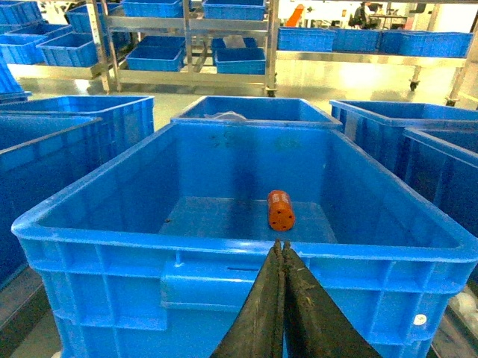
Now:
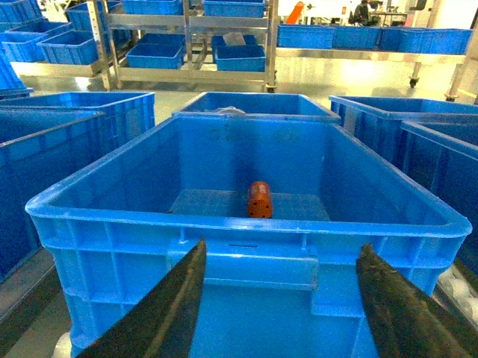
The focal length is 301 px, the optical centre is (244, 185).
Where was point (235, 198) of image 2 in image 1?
[234, 205]
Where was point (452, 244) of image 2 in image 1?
[463, 267]
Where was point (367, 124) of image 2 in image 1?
[368, 130]
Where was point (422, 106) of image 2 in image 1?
[424, 111]
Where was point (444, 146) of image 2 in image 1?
[448, 155]
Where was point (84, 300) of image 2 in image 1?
[73, 324]
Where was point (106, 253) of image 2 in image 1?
[97, 276]
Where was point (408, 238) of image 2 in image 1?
[418, 262]
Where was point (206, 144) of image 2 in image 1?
[205, 151]
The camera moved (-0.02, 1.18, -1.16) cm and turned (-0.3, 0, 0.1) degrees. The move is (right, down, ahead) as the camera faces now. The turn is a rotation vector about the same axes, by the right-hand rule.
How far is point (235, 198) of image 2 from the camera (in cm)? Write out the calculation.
In image 1: (234, 205)
Lens distortion: small
Corrected for the turn = (234, 205) rotated by (0.3, 0, -0.1) degrees = (234, 203)
Disparity in y = 203 − 198 = 5 px, too small to triangulate
Depth by eye ≈ 60.9 cm
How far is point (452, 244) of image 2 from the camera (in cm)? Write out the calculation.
In image 1: (463, 267)
Lens distortion: small
Corrected for the turn = (463, 267) rotated by (0.3, 0, -0.1) degrees = (463, 265)
Disparity in y = 265 − 244 = 21 px
Pixels from centre = 265 − 185 = 80 px
Depth = (focal length × move down − pixels from centre × move ahead) / disparity = (301 × 1.18 − 80 × (-1.16)) / 21 = (355.18 − (-92.8)) / 21 = 447.98 / 21 = 21.3 cm
